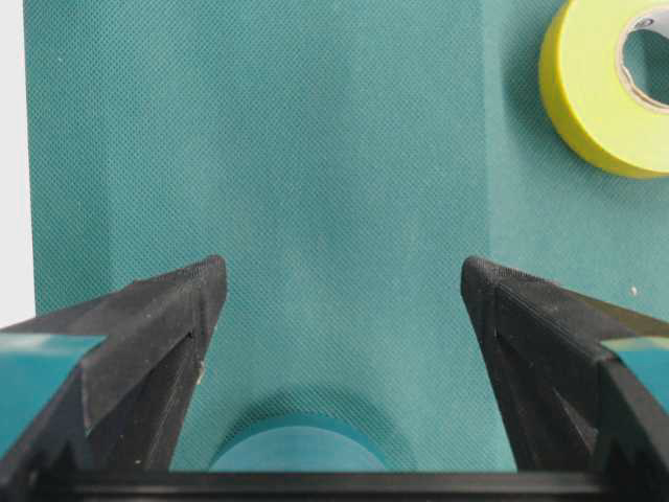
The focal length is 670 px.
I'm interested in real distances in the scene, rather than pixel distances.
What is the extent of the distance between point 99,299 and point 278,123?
4.59 inches

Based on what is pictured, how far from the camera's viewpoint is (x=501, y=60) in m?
0.231

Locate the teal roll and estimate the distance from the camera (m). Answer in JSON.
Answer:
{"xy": [298, 445], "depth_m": 0.226}

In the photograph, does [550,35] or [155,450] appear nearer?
[155,450]

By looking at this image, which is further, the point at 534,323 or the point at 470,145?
the point at 470,145

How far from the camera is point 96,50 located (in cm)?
22.7

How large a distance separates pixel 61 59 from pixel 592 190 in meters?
0.188

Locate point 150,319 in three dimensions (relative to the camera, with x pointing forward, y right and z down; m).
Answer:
(0.121, -0.031, 0.013)

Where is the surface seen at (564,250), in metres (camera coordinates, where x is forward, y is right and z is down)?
(0.230, 0.084, 0.001)

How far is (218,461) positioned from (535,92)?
16.6cm

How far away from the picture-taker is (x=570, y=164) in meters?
0.231

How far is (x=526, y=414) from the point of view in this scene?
0.128 meters

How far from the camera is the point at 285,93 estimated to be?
229 millimetres

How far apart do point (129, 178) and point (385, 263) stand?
0.092 metres

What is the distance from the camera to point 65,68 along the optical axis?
8.89 inches

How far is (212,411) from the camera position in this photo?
0.739 ft

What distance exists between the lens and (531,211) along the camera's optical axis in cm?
23.0
